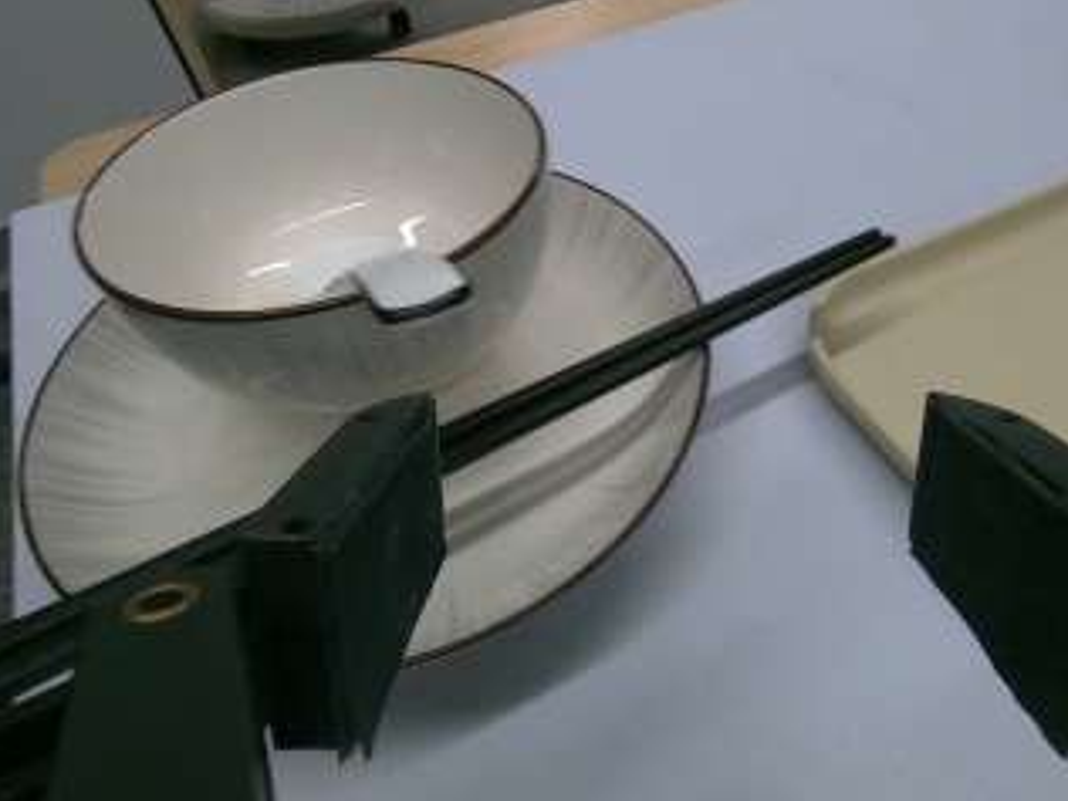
Q: Moving the plate at (157, 457) which way, left or right, would make it more off-centre in the picture? Format: JSON
A: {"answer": "left"}
Q: If you pull the plate at (157, 457) toward the centre of the photo, on which side of it are you, left or right? Format: JSON
A: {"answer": "right"}
